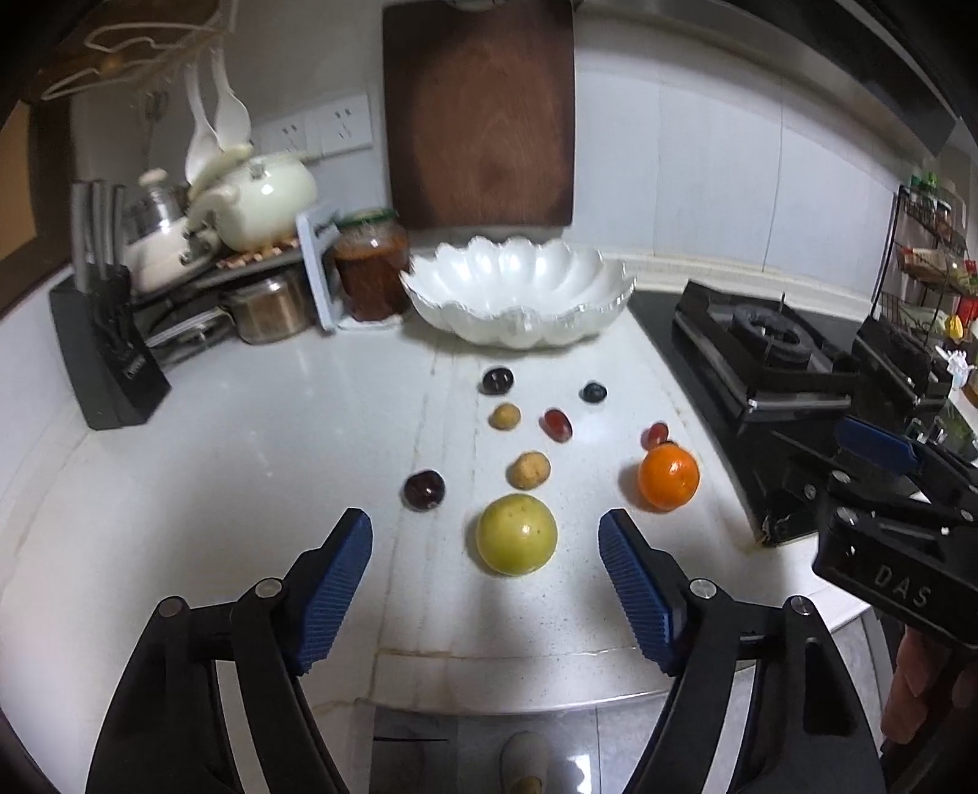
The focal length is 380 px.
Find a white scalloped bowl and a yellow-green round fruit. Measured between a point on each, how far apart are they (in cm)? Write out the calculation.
White scalloped bowl: at (518, 293), depth ≈ 50.9 cm
Yellow-green round fruit: at (518, 528), depth ≈ 19.4 cm
Offset in the image plane ≈ 23.3 cm
Depth offset = 50.9 - 19.4 = 31.5 cm
Distance = sqrt(offset in the image plane^2 + depth offset^2) = sqrt(23.3^2 + 31.5^2) = 39.2 cm
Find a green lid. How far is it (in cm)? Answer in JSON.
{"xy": [382, 213], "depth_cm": 39.7}
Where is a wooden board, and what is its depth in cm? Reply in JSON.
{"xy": [456, 167], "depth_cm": 44.6}
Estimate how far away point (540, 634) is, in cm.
18.2
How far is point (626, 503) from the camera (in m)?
0.247
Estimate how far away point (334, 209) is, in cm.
45.3
